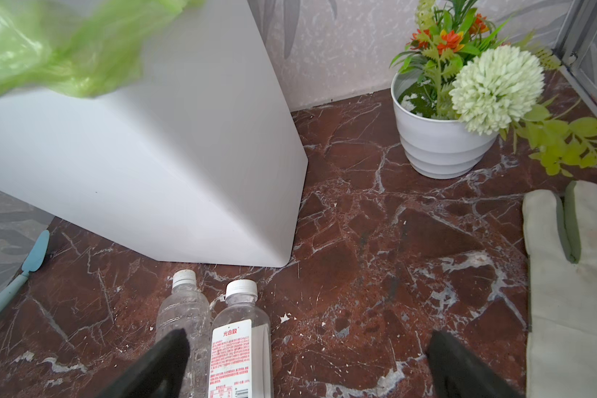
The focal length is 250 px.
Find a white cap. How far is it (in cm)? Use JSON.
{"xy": [242, 286], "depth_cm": 31.1}
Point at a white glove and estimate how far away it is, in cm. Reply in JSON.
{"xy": [595, 336], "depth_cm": 20.9}
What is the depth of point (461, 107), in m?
0.21
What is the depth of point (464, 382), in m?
0.07
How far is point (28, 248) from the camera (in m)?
0.65
